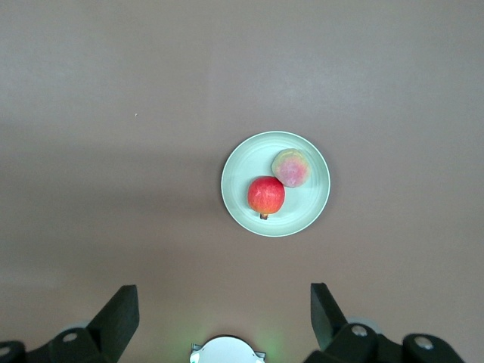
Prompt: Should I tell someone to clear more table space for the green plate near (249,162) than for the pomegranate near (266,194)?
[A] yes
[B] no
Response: A

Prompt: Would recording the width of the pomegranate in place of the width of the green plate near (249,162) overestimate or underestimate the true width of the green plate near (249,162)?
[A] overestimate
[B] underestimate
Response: B

